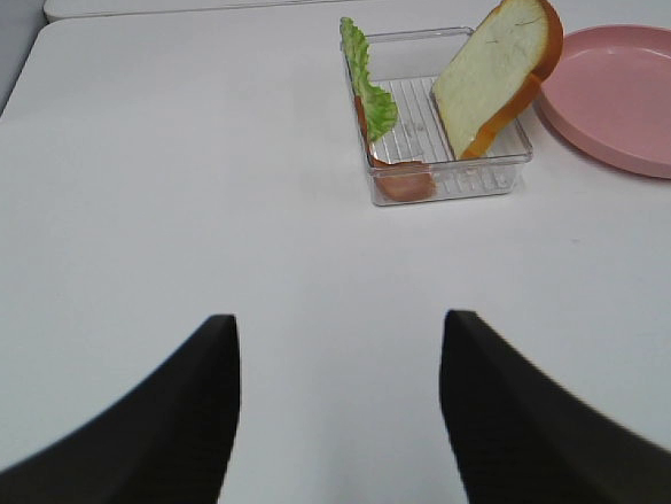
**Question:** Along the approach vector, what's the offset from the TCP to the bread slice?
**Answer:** 0.383m

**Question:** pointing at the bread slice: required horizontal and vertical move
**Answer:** right by 0.138m and up by 0.000m

